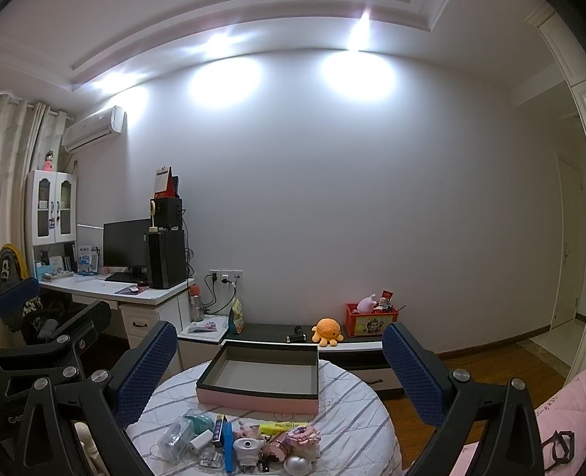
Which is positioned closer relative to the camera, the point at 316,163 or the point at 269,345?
the point at 269,345

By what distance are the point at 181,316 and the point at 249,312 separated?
483mm

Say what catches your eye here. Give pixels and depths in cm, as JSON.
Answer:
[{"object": "yellow marker", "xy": [283, 426], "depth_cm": 37.5}, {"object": "striped cloth", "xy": [359, 431], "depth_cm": 35.4}, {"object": "low dark bench", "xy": [274, 331], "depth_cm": 152.6}, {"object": "silver round case", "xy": [297, 464], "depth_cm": 26.2}, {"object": "orange plush octopus", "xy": [324, 331], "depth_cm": 134.5}, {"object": "red toy crate", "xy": [368, 320], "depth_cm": 140.4}]

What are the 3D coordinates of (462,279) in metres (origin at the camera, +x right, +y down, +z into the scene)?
(1.330, 0.293, 1.561)

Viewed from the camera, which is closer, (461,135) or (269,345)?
(269,345)

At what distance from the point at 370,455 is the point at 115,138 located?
2.595 m

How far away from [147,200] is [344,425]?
191.8 cm

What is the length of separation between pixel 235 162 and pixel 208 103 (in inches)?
22.74

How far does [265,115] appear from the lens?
1.596 m

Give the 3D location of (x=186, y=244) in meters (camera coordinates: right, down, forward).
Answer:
(-0.765, 0.043, 1.648)

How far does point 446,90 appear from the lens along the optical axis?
59.19 inches

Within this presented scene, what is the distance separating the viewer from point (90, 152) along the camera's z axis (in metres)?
1.702

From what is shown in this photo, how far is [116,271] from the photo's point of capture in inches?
65.19

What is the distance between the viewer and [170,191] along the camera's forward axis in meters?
1.438

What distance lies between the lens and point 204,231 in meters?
1.651

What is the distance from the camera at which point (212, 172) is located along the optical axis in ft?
5.349

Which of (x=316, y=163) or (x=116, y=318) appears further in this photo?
(x=116, y=318)

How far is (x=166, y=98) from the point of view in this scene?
1.636 metres
